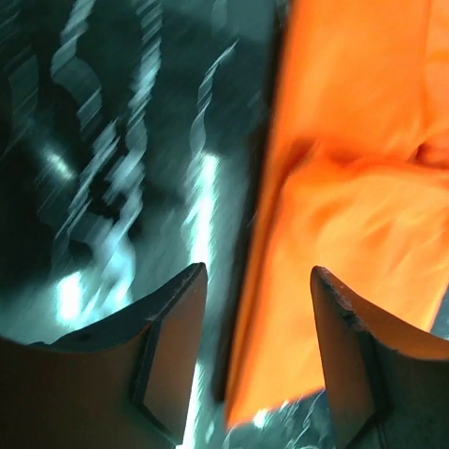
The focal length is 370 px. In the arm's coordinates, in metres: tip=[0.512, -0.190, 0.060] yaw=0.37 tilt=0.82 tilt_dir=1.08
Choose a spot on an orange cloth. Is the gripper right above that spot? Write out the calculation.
Orange cloth: at (387, 98)
Where the gripper would land: (205, 242)
Offset right in the picture ~ 0.108 m
Offset up in the picture ~ 0.066 m
Picture right, in the arm's axes = (cos(yaw), sin(yaw)) = (cos(0.37), sin(0.37)) = (0.932, 0.362)
Picture up, in the arm's axes = (-sin(yaw), cos(yaw)) = (-0.362, 0.932)
Move = offset right * picture right + offset up * picture up = 0.108 * (0.932, 0.362) + 0.066 * (-0.362, 0.932) = (0.077, 0.101) m
Goal = tip + move = (0.512, -0.190) + (0.077, 0.101) = (0.589, -0.089) m
Distance to move = sqrt(0.077**2 + 0.101**2) = 0.127 m
Lined up (within 0.02 m)? 0.127 >= 0.02, so no
